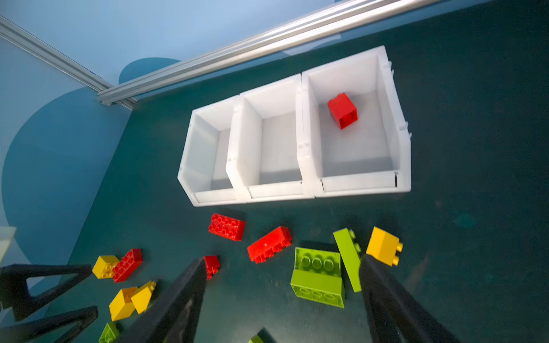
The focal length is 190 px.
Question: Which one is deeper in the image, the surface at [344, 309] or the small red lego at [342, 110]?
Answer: The small red lego at [342, 110].

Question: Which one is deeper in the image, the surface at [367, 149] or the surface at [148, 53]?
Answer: The surface at [148, 53].

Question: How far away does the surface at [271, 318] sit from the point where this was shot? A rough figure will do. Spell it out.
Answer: Twenty-eight centimetres.

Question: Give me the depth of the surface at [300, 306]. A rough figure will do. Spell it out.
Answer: Twenty-seven centimetres.

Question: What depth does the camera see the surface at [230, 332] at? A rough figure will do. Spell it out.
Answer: Thirty centimetres.

